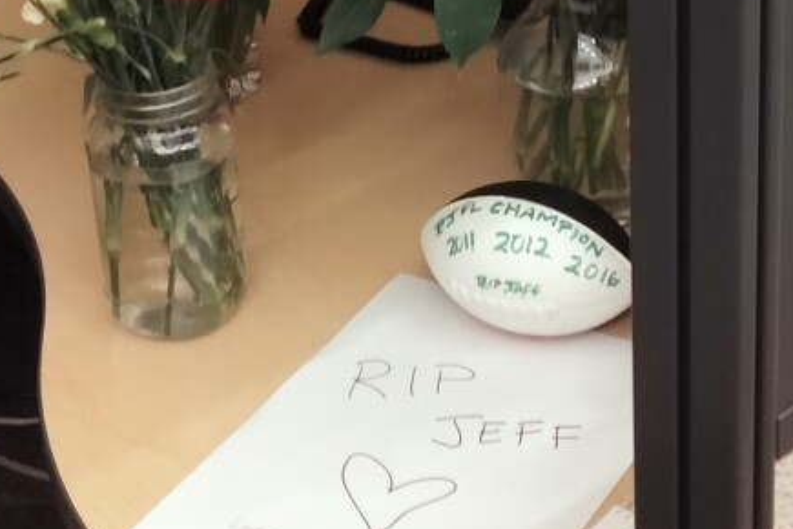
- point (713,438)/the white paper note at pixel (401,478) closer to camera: point (713,438)
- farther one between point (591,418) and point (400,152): point (400,152)
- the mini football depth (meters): 1.52
